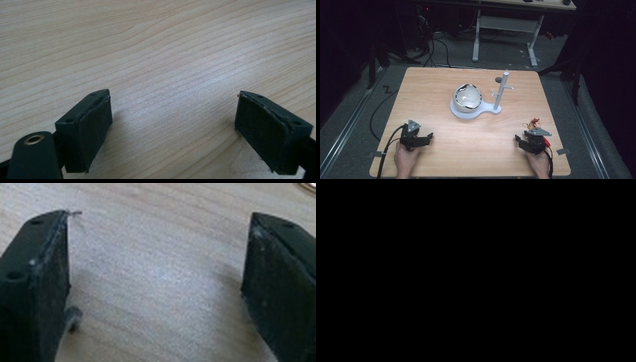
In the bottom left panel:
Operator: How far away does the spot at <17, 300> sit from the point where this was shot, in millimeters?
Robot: 66 mm
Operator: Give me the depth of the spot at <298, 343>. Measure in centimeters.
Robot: 7.5 cm
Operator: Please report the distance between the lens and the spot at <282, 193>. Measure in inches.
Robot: 5.0 in
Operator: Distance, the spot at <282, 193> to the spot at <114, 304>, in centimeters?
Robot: 6.4 cm
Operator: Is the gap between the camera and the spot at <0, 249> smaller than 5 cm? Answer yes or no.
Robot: no
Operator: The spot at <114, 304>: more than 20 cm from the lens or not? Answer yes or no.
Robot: no
